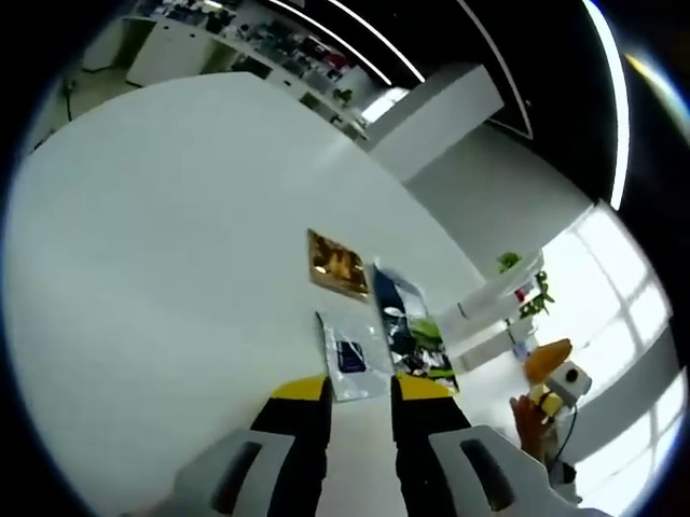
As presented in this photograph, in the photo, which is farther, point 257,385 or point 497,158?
point 497,158

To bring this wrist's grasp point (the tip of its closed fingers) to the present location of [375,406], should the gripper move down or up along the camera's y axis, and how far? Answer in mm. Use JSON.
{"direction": "down", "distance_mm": 23}

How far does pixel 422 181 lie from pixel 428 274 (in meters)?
3.70

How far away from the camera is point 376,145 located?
93.33 inches

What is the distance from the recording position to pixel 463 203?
9.466 feet

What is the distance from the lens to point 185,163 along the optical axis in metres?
0.10

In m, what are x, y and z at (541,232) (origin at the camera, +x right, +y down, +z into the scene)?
(2.149, -0.470, 1.983)

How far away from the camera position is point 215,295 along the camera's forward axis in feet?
0.27

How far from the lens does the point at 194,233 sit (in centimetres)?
8.8

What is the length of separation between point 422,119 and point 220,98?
2661mm

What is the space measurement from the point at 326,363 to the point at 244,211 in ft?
0.32

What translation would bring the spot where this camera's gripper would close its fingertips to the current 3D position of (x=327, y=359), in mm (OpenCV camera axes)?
(-12, -7, -16)

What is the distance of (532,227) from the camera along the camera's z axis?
6.844 ft

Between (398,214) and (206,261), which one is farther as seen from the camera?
(398,214)

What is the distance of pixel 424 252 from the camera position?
1.286ft

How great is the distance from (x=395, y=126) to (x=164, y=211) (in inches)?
108.50

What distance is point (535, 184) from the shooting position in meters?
2.13

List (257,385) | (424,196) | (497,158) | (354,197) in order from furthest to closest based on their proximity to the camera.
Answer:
1. (424,196)
2. (497,158)
3. (354,197)
4. (257,385)

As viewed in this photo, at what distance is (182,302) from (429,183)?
387.0 cm

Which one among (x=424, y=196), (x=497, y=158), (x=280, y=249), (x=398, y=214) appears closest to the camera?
(x=280, y=249)

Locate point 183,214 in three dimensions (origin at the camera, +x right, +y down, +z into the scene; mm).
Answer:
(-86, -29, 87)

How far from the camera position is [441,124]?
2.19 m

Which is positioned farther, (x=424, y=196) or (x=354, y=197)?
(x=424, y=196)

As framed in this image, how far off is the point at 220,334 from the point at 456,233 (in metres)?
3.12

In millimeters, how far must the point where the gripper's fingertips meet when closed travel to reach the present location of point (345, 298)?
41

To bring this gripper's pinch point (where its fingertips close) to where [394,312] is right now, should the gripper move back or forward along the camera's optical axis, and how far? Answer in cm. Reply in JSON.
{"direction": "forward", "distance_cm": 6.1}

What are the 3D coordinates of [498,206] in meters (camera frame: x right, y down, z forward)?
(1.847, -0.863, 2.474)
